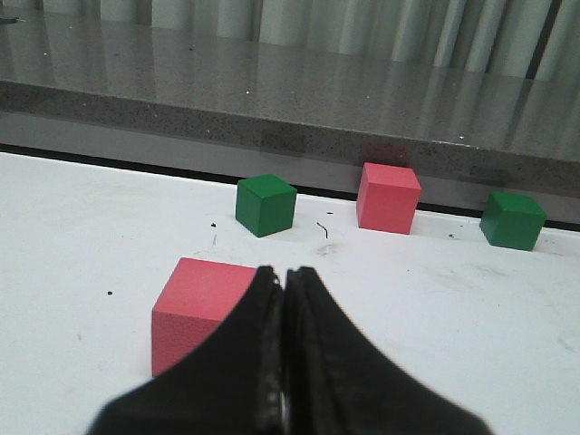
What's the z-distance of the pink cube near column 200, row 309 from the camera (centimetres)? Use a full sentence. From the lens, the pink cube near column 200, row 309 is about 28.3 centimetres away.
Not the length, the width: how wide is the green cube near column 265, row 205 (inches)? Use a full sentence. In reality, the green cube near column 265, row 205 is 2.5 inches wide.
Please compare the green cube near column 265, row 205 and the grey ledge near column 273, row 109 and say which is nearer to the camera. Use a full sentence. When the green cube near column 265, row 205 and the grey ledge near column 273, row 109 are compared by distance to the camera, the closer is the green cube.
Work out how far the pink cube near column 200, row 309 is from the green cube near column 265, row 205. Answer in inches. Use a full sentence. The actual distance between the pink cube near column 200, row 309 and the green cube near column 265, row 205 is close to 7.6 inches.
